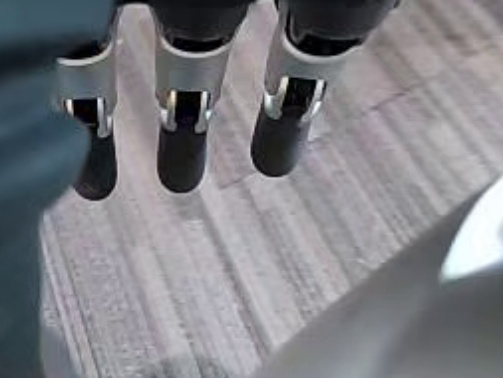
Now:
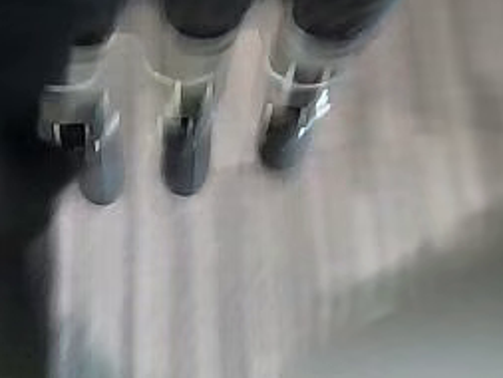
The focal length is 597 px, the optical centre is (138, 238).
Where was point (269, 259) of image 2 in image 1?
[377, 217]
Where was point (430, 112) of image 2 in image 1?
[466, 36]
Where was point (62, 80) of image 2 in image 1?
on the gripper
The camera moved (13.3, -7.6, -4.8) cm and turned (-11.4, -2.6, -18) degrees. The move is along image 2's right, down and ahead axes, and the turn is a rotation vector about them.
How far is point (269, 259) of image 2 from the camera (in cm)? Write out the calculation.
In image 1: (377, 217)
Lens distortion: small
Corrected for the turn = (377, 217) rotated by (11.4, 2.6, 18) degrees = (426, 179)
Shift in x = 426 - 269 = 157 px
Pixels from centre = 426 - 138 = 288 px
Depth = (focal length × move right - pixels from centre × move ahead) / shift = (597 × 13.3 - 288 × (-4.8)) / 157 = (7940.1 - (-1382.4)) / 157 = 9322.5 / 157 = 59.4 cm
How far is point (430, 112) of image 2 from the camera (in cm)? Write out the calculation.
In image 1: (466, 36)
Lens distortion: small
Corrected for the turn = (466, 36) rotated by (11.4, 2.6, 18) degrees = (600, 19)
Shift in x = 600 - 430 = 170 px
Pixels from centre = 600 - 138 = 462 px
Depth = (focal length × move right - pixels from centre × move ahead) / shift = (597 × 13.3 - 462 × (-4.8)) / 170 = (7940.1 - (-2217.6)) / 170 = 10157.7 / 170 = 59.8 cm
